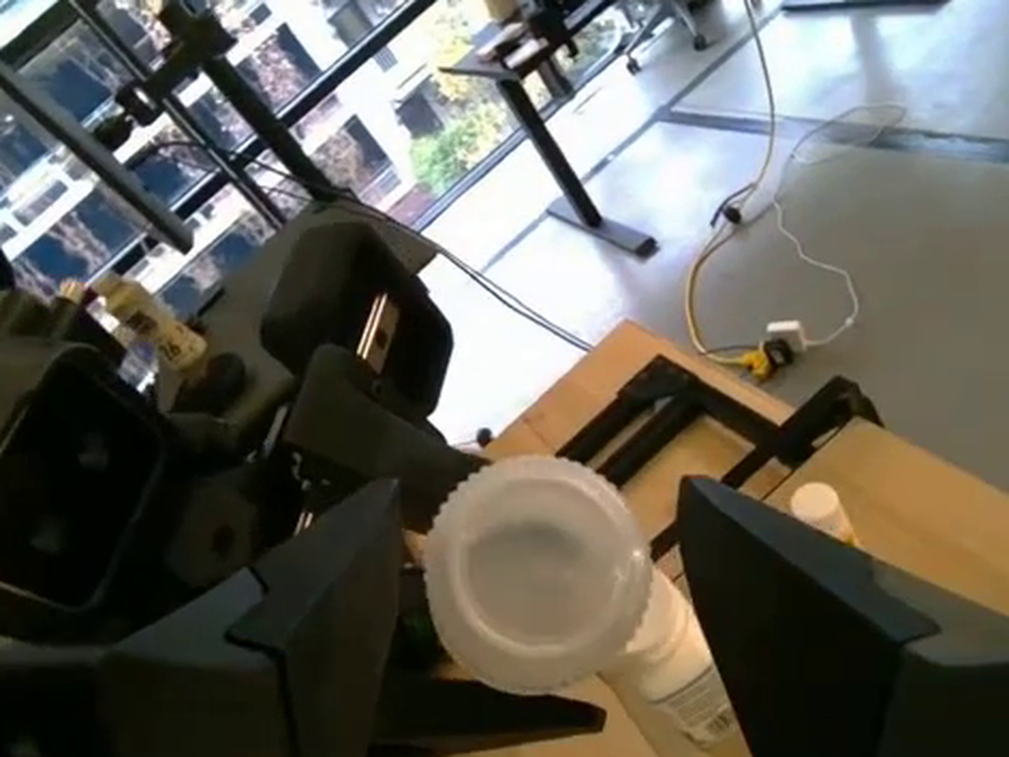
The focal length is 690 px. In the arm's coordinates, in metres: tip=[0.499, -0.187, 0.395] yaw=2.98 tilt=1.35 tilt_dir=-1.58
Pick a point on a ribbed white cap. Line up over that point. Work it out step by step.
Ribbed white cap: pixel (533, 576)
Where the gripper would land: (551, 504)
Error right in the picture ≈ -0.004 m
Error up in the picture ≈ -0.014 m
Picture right, in the arm's axes = (cos(yaw), sin(yaw)) = (cos(2.98), sin(2.98)) = (-0.987, 0.161)
Picture up, in the arm's axes = (-sin(yaw), cos(yaw)) = (-0.161, -0.987)
Move = error right · picture right + error up · picture up = -0.004 · (-0.987, 0.161) + (-0.014) · (-0.161, -0.987) = (0.006, 0.013) m
New position = tip + move = (0.499, -0.187) + (0.006, 0.013) = (0.505, -0.174) m
Length of the move = √(0.006² + 0.013²) = 0.014 m
Lined up already (within 0.02 m)? 0.014 < 0.02, so yes
